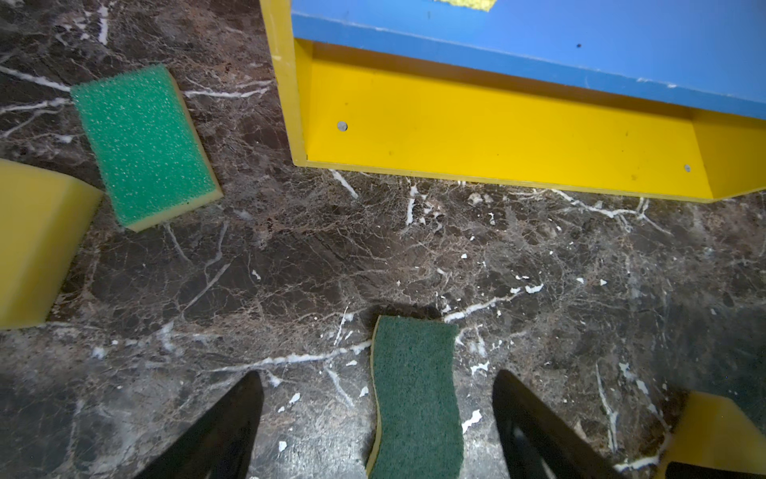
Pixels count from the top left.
If a robot that mixes up left and right were told to grab the one on the right in this view, which of the dark-green sponge located at (x=419, y=434) or the yellow foam block located at (x=57, y=218) would it grab?
the yellow foam block

Which is horizontally closer to the left edge of the image, the dark-green sponge located at (x=419, y=434) or the bright green sponge located at (x=158, y=175)?
the bright green sponge

Suppose the gripper picks items starting from the bottom of the frame and working up. Which of the bright green sponge located at (x=158, y=175) or the dark-green sponge located at (x=419, y=434) does it pick second?
the bright green sponge

Trimming the image upward from its lower edge, which of the yellow foam block located at (x=57, y=218) or the dark-green sponge located at (x=419, y=434) is the first to be trimmed off?
the dark-green sponge

Scanning this image right to left, as in Arabic, would you reach the bright green sponge located at (x=158, y=175) before or after the centre?
after

